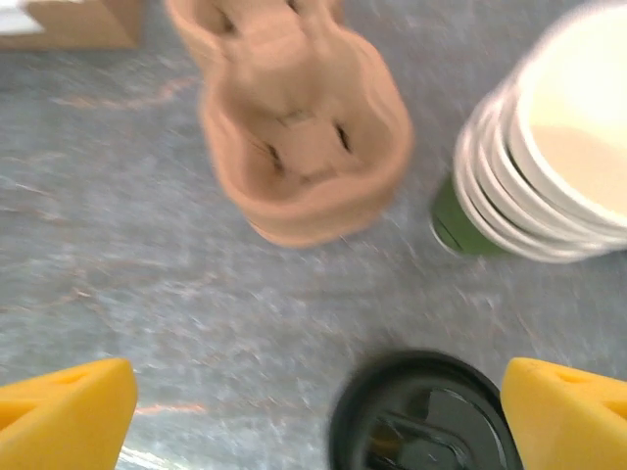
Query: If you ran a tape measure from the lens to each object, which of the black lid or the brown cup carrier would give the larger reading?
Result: The brown cup carrier.
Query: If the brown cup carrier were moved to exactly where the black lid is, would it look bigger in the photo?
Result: Yes.
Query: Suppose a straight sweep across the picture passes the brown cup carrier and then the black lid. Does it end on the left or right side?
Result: Right.
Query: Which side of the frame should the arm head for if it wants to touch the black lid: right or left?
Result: Right.
